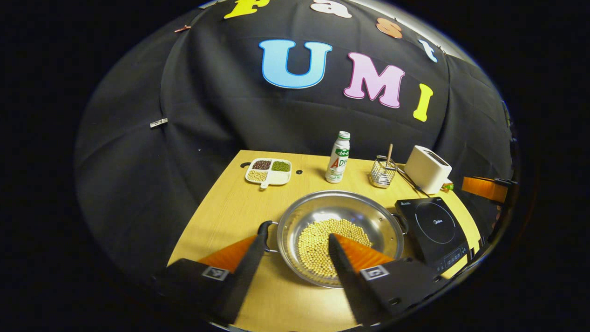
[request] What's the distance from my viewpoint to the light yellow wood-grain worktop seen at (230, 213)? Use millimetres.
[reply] It's 360 mm away.
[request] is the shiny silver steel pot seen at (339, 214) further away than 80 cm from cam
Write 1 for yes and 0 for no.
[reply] 0
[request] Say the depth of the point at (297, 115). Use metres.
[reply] Roughly 0.671 m.
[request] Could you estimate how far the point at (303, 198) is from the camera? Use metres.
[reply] Roughly 0.341 m.
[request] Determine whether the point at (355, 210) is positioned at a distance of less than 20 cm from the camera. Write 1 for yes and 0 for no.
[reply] 0
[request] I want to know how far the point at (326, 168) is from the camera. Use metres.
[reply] The camera is 0.610 m from the point at (326, 168).
